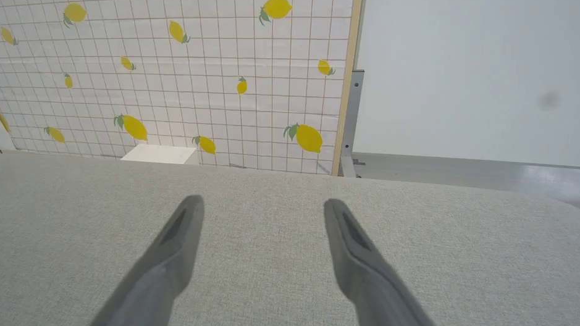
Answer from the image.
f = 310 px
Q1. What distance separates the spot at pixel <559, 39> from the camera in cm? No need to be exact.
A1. Looking through the camera, the spot at pixel <559, 39> is about 94 centimeters away.

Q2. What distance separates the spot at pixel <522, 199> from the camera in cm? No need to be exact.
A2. Looking through the camera, the spot at pixel <522, 199> is about 45 centimeters away.

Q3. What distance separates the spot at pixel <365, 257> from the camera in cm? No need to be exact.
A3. Looking through the camera, the spot at pixel <365, 257> is about 8 centimeters away.

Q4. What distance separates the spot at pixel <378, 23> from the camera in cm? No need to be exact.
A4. Looking through the camera, the spot at pixel <378, 23> is about 96 centimeters away.

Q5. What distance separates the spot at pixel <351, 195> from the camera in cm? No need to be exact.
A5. Looking through the camera, the spot at pixel <351, 195> is about 42 centimeters away.

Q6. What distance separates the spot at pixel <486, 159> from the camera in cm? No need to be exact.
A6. Looking through the camera, the spot at pixel <486, 159> is about 114 centimeters away.

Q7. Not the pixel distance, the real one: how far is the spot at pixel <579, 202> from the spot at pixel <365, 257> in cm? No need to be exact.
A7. The distance separating the spot at pixel <579, 202> and the spot at pixel <365, 257> is roughly 148 centimeters.

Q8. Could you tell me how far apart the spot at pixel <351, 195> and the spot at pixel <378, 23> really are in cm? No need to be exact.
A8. The 3D distance between the spot at pixel <351, 195> and the spot at pixel <378, 23> comes to 73 centimeters.

